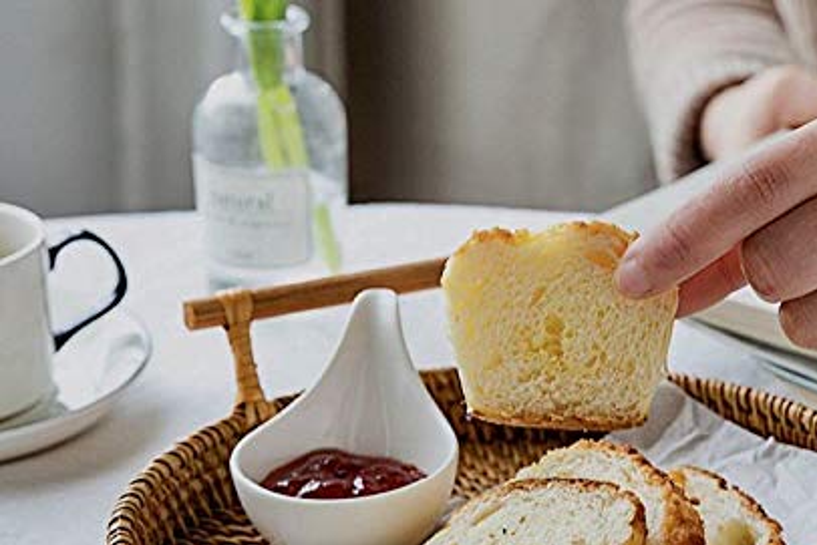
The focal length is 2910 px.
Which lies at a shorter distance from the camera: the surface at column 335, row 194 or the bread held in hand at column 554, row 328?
The bread held in hand at column 554, row 328
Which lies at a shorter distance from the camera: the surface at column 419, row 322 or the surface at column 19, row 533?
The surface at column 19, row 533
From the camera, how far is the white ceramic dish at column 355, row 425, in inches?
36.9 inches
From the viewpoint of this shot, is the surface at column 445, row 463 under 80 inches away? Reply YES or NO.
YES
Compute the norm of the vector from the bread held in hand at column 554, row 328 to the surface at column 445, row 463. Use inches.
2.3 inches
